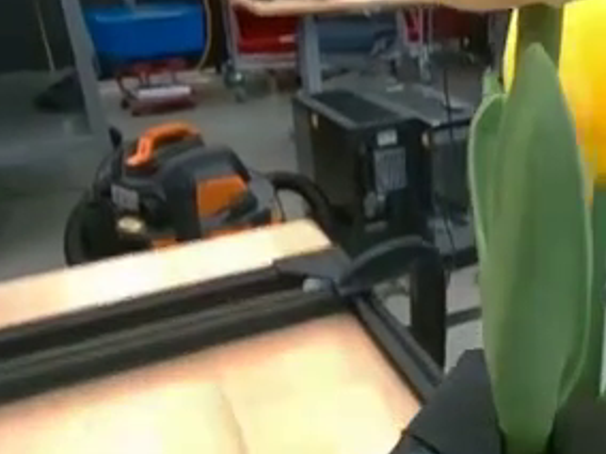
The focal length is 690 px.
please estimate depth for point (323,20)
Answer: 133.6 in
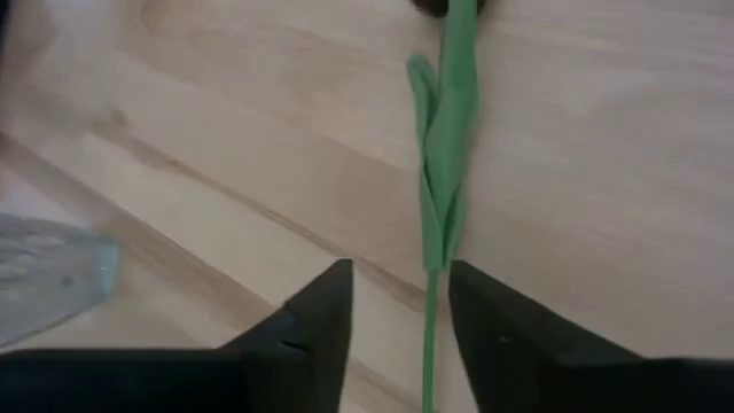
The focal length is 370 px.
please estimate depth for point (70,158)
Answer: 10.5 in
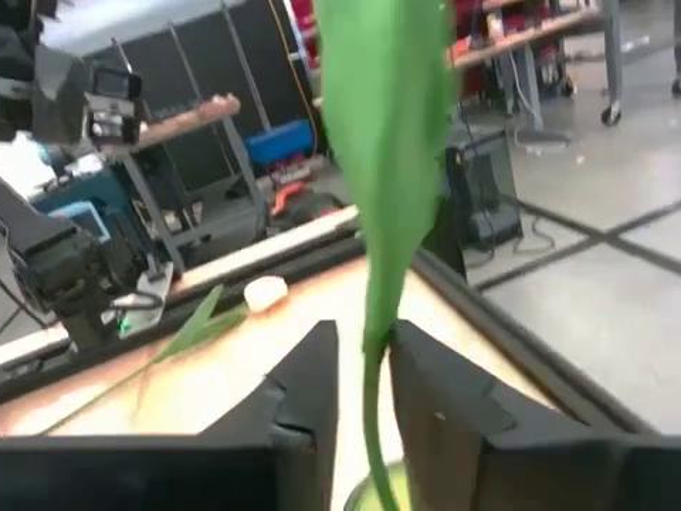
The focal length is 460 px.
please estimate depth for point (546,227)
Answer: 87.4 in
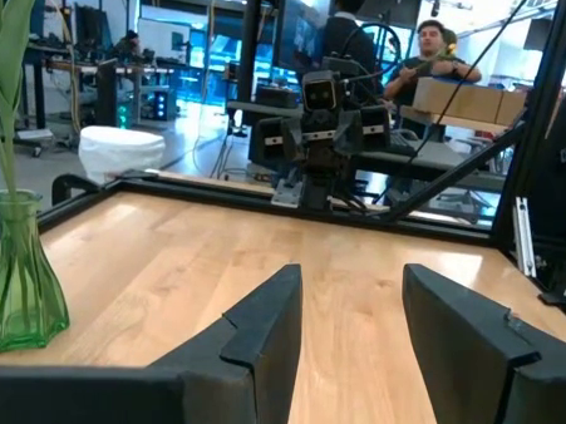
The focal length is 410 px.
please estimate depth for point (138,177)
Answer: 32.6 in
